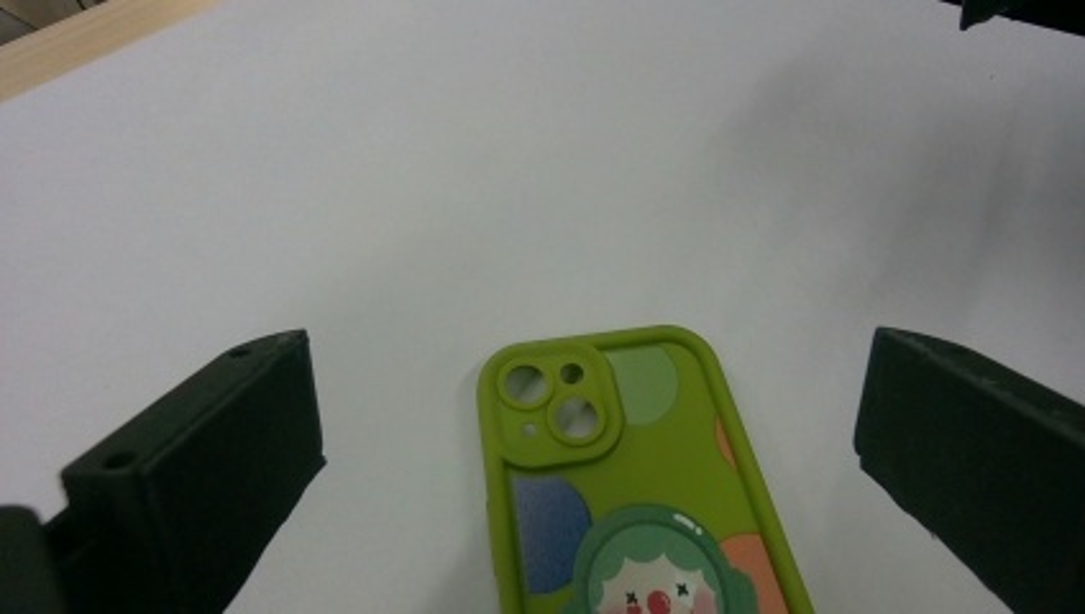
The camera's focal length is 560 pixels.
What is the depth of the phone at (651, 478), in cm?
16.1
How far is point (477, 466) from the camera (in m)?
0.169
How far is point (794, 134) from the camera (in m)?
0.264
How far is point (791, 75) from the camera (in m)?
0.290
